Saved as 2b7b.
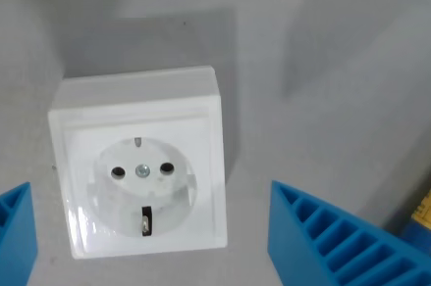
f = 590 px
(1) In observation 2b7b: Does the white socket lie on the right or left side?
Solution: left
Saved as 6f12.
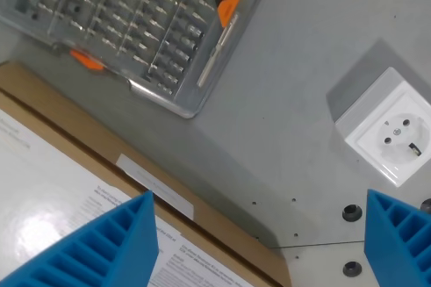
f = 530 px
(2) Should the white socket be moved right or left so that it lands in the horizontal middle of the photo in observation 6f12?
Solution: left
